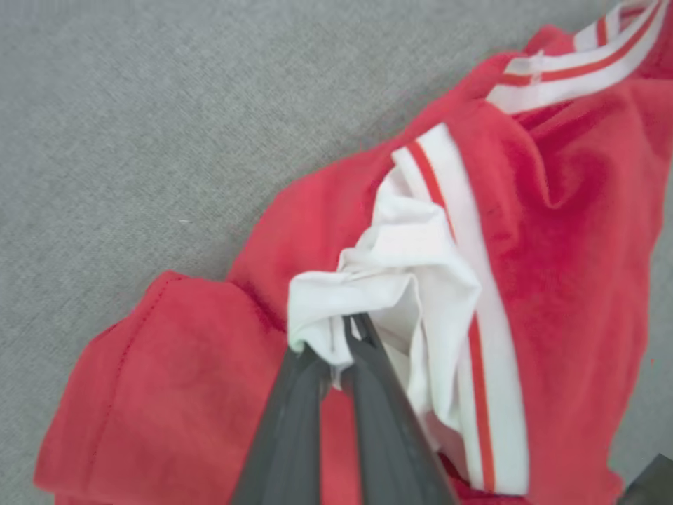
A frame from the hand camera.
1. camera to pixel (149, 205) distance pls
Give it in millimeters. Return JSON.
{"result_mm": 160}
2. Give me the depth of pixel (270, 198). Give it in millimeters. Return JSON.
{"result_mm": 159}
3. Work out how far pixel (250, 201) is from pixel (149, 205). Give it in millimeters. Return JSON.
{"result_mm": 48}
4. Camera-to-pixel (316, 225) range? Give it in millimeters. Return JSON.
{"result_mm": 138}
5. In this picture, how far from the camera is pixel (250, 201)? Give it in millimeters. Return JSON.
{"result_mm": 159}
6. Distance of pixel (148, 356) relative to pixel (316, 225)? Give it in millimeters. Return JSON.
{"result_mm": 86}
